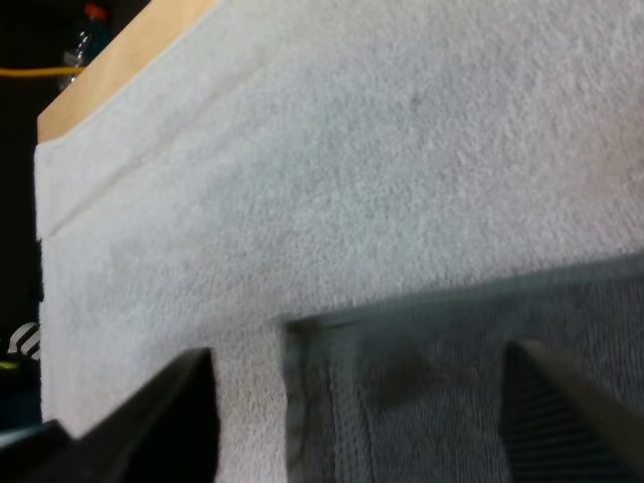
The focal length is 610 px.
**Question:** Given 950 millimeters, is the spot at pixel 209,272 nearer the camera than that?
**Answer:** yes

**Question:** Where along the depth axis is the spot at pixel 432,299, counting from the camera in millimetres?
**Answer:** Depth: 310 millimeters.

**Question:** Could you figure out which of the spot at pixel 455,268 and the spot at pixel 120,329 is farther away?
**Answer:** The spot at pixel 120,329 is the more distant one.

